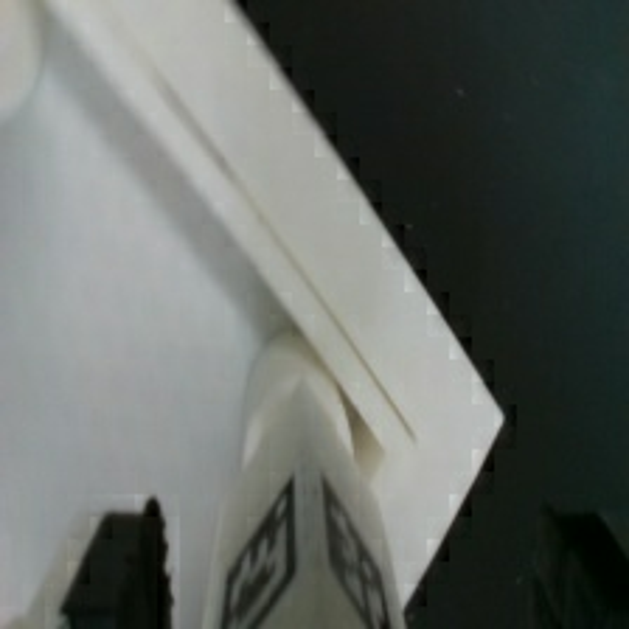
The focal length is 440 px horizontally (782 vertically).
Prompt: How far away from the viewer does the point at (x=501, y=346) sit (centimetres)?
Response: About 16.7 centimetres.

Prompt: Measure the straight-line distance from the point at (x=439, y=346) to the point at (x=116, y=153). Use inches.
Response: About 4.1 inches.

